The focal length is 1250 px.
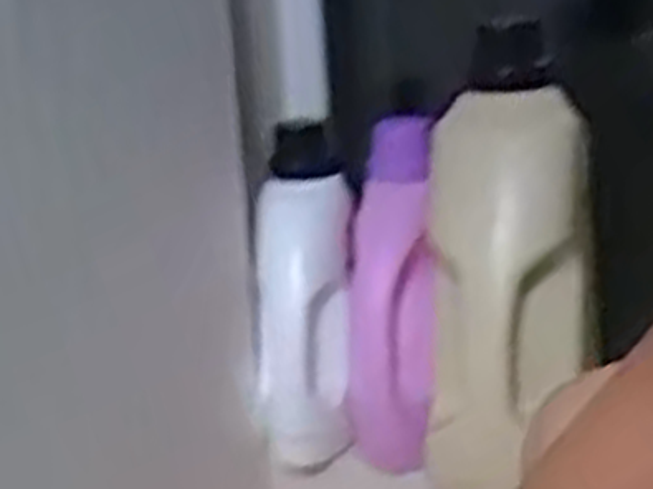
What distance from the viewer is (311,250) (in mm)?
1130

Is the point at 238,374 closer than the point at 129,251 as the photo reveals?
No

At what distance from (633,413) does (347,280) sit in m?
0.750

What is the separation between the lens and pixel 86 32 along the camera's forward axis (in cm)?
92.7

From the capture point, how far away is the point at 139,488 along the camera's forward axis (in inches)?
46.63

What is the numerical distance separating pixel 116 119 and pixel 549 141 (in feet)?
1.105

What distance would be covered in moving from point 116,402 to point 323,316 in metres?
0.200

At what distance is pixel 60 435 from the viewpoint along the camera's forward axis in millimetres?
1084

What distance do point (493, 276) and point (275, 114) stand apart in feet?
1.060

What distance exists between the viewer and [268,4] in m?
1.199

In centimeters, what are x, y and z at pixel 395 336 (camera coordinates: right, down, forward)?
(5.7, 7.8, 108.4)

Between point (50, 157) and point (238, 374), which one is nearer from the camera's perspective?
point (50, 157)

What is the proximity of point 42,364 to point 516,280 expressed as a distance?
15.19 inches

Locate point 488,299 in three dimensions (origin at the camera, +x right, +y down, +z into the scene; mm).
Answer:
(120, 42, 978)

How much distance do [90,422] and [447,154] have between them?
0.390 m

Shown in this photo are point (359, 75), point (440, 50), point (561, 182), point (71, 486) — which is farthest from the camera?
point (440, 50)

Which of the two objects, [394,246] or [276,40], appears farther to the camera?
[276,40]

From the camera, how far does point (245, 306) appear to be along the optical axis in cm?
121.6

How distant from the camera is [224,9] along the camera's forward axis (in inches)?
44.37

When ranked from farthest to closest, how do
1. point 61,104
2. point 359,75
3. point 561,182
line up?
point 359,75
point 561,182
point 61,104

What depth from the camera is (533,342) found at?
3.228 feet

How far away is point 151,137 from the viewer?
1.053 metres

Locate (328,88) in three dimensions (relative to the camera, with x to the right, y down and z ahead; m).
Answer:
(0.000, -0.157, 1.284)
